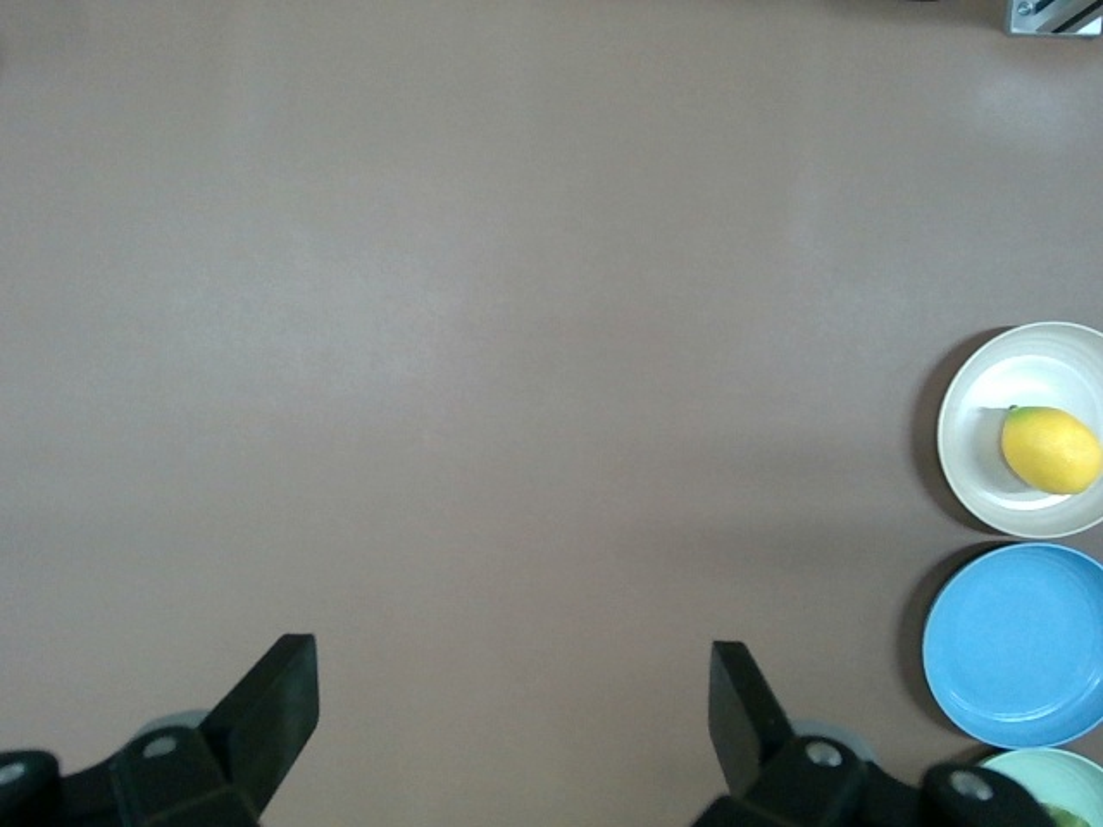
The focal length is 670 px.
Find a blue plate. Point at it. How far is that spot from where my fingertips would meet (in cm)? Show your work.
Where the fingertips would meet: pixel (515, 673), depth ≈ 16.4 cm
Blue plate: pixel (1012, 638), depth ≈ 63.7 cm
Forward = object depth - fingertip depth = 63.7 - 16.4 = 47.3 cm
Right of the fingertips ≈ 44.9 cm
Down from the fingertips ≈ 14.7 cm
Straight-line distance = √(forward² + right² + down²) = √(47.3² + 44.9² + 14.7²) = 66.9 cm
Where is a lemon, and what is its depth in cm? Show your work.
Pixel: (1052, 448)
Edge pixels: (1052, 407), (1052, 491)
Apparent size = 491 - 407 = 84 px
True size ≈ 7.5 cm
Distance = focal length · true size / apparent size = 670 · 7.5 / 84 = 59.8 cm
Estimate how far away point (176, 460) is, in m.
0.612
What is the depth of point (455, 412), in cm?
61.6
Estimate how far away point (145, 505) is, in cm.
61.4
